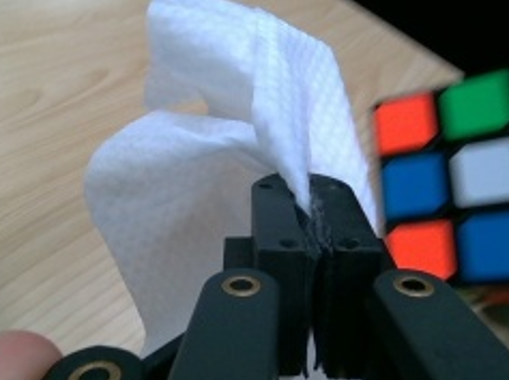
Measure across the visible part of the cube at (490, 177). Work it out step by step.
Actual span ≈ 2.0 cm
Edges: (485, 141), (494, 203)
Span in pixels = √((494 − 485)² + (203 − 141)²) = 63 px
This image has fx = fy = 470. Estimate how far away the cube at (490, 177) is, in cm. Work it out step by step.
Distance = focal length × actual span ÷ span in pixels = 470 × 2.0 ÷ 63 = 14.9 cm
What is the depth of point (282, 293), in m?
0.082
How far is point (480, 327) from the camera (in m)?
0.063
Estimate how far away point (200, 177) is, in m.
0.134
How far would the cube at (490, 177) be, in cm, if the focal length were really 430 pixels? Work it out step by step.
Distance = focal length × actual span ÷ span in pixels = 430 × 2.0 ÷ 63 = 13.7 cm
